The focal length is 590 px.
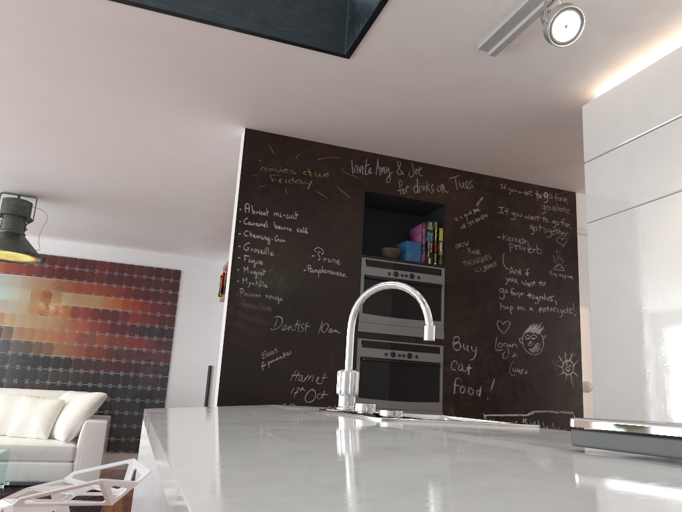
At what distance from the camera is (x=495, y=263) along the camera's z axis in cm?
401

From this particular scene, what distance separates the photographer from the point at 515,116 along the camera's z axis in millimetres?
3266

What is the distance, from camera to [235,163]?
420cm

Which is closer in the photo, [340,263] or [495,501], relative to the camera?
[495,501]

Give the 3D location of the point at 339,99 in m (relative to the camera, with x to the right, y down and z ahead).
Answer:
(-0.01, -0.85, 3.19)

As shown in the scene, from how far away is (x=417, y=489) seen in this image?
495 mm

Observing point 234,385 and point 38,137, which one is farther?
point 38,137

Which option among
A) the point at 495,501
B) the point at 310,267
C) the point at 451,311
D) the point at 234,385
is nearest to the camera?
the point at 495,501

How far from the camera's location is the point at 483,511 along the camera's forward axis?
412 mm

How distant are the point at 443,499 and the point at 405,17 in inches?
92.4

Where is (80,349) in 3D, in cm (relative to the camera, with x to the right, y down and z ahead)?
(-295, 106, 669)

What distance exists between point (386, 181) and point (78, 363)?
4619mm

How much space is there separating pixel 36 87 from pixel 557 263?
3487mm

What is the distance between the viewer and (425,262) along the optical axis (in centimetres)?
387

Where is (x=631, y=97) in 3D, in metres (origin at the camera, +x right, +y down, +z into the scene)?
(1.31, -0.72, 2.68)

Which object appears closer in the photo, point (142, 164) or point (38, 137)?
point (38, 137)

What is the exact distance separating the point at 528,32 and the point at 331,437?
217 cm

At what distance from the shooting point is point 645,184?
2.53 m

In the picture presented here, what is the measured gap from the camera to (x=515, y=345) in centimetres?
394

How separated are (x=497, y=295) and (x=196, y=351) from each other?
4.30m

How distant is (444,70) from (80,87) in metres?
1.96

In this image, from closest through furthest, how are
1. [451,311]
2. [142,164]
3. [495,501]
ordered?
1. [495,501]
2. [451,311]
3. [142,164]

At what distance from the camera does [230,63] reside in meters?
2.91
